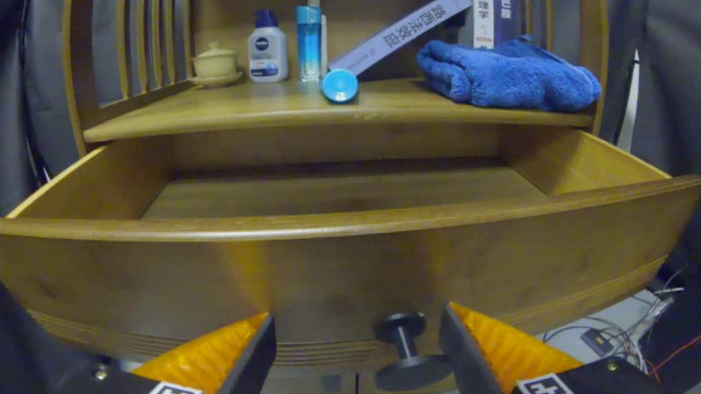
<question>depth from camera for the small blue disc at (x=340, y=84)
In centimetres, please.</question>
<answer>About 26.7 centimetres.</answer>
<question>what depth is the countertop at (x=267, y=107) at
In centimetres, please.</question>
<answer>About 27.6 centimetres.</answer>
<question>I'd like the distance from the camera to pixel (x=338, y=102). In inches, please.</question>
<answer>About 11.3 inches.</answer>
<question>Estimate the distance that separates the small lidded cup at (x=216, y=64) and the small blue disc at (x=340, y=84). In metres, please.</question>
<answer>About 0.297 metres.</answer>
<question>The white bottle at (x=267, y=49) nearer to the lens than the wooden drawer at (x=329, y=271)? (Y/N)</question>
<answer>N.</answer>
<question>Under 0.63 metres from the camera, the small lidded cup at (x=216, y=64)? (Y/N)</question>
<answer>Y.</answer>
